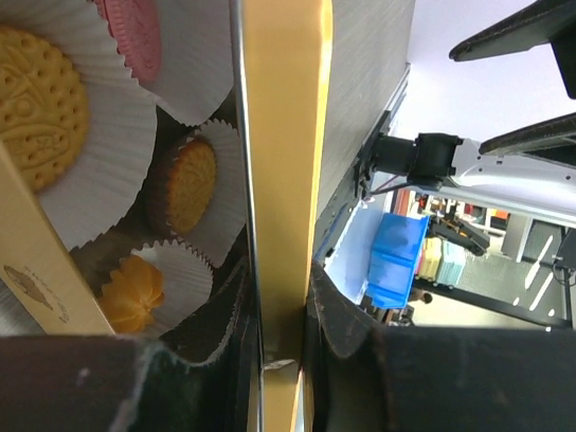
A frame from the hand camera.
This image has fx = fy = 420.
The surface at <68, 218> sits 149 millimeters from the camera.
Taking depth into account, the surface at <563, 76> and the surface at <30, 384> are 308 millimeters apart.
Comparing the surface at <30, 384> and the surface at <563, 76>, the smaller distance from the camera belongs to the surface at <30, 384>.
